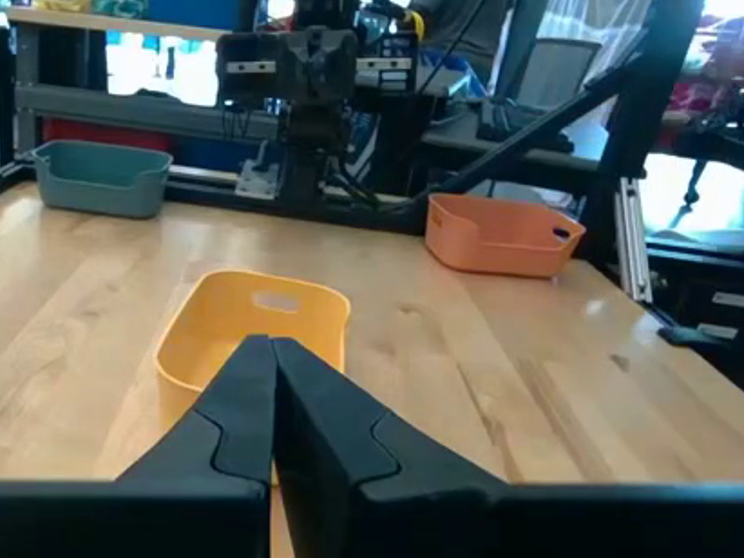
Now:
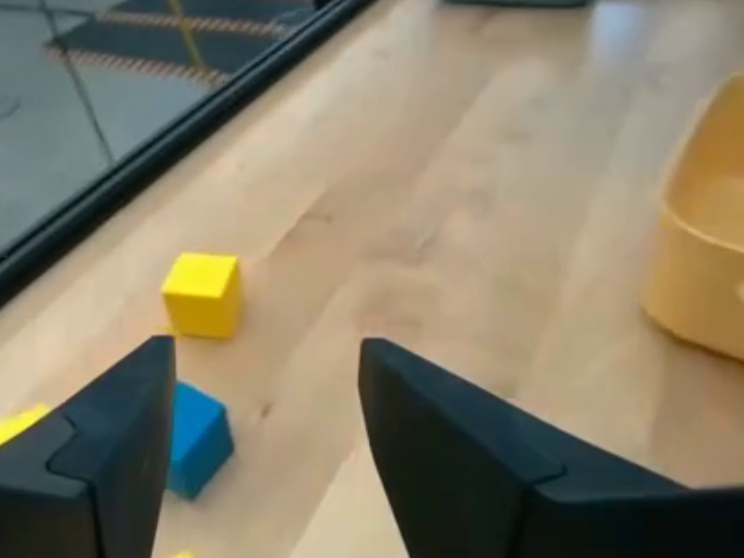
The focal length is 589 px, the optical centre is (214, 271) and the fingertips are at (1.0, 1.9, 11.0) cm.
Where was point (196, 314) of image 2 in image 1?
out of view
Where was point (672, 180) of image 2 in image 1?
[162, 344]
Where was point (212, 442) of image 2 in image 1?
out of view
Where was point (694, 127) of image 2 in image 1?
[183, 306]
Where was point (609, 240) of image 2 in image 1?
[146, 393]
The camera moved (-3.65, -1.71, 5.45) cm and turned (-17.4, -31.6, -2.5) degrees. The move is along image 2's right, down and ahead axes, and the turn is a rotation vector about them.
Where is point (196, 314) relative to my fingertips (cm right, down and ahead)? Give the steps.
In image 1: out of view, so can't triangulate
Estimated depth ≈ 28.1 cm
Right of the camera = (x - centre x) · depth / focal length = (196 - 214) · 28.1 / 589 = -0.9 cm
Down from the camera = (y - centre y) · depth / focal length = (314 - 271) · 28.1 / 589 = 2.1 cm
Offset = (right, down, depth) - fingertips = (-0.9, 2.1, 28.1) - (1.0, 1.9, 11.0) = (-1.9, 0.2, 17.1) cm
Would the fingertips close on that exact spot? no
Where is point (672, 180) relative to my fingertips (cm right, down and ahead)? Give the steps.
In image 1: (162, 344)
Lens distortion: small
Without the rotation = (162, 344) rotated by (17.4, 31.6, 2.5) degrees = (513, 162)
Parallax in x = 513 - 672 = -159 px
Pixels from centre = 513 - 214 = 299 px
Depth = (focal length · move right - pixels from centre · move ahead) / parallax = (589 · (-3.65) - 299 · 5.45) / (-159) = (-2149.85 - 1629.55) / (-159) = -3779.4 / (-159) = 23.8 cm
Right of the camera ≈ 18.8 cm
Down from the camera ≈ -3.7 cm
Offset = (right, down, depth) - fingertips = (18.8, -3.7, 23.8) - (1.0, 1.9, 11.0) = (17.8, -5.6, 12.8) cm
Would the fingertips close on that exact spot? no
